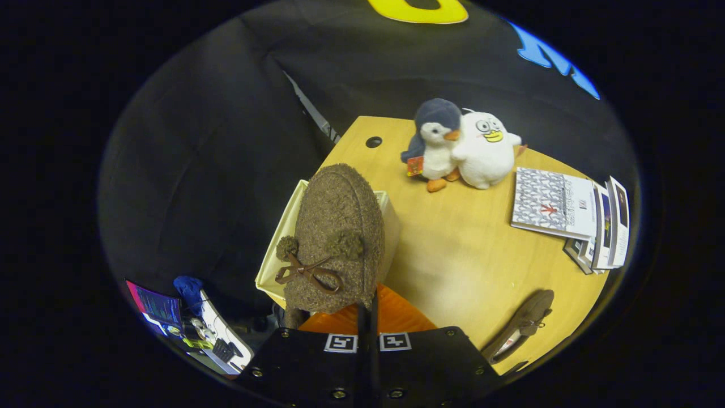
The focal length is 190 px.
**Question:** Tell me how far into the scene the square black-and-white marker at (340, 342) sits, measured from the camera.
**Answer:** 62 millimeters.

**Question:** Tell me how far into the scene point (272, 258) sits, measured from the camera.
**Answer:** 320 millimeters.

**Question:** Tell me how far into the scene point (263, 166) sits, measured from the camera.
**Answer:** 729 millimeters.

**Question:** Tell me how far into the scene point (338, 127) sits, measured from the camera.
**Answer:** 914 millimeters.

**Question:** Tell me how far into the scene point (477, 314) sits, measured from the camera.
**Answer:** 290 millimeters.

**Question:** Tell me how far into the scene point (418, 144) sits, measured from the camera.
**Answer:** 353 millimeters.

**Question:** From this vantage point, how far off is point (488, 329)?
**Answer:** 262 millimeters.

